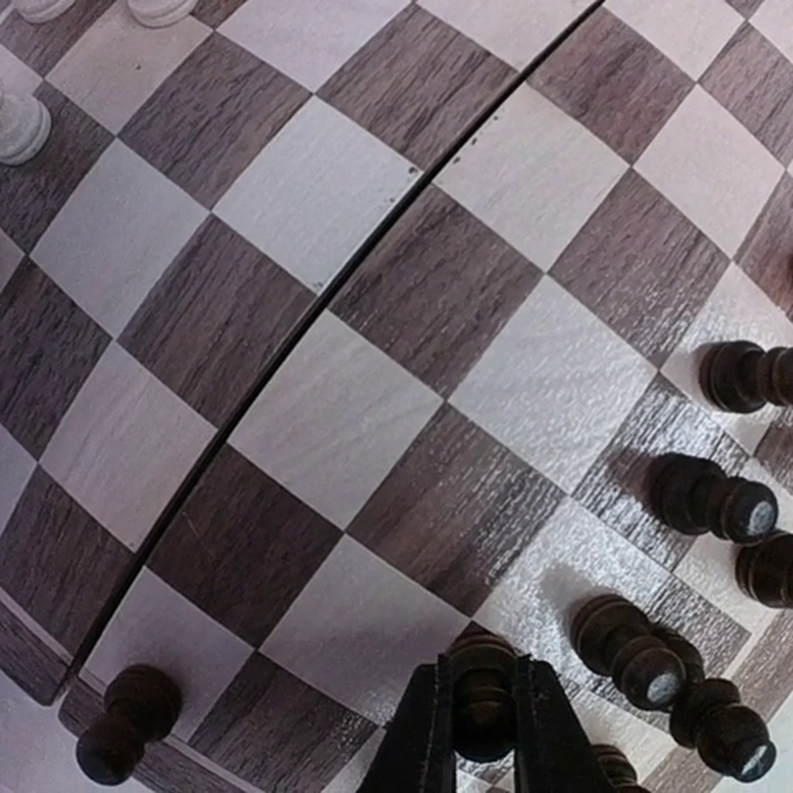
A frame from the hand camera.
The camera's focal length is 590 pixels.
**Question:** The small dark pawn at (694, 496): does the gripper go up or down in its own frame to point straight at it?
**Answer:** Up.

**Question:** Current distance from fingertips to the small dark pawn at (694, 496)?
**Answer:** 52 mm.

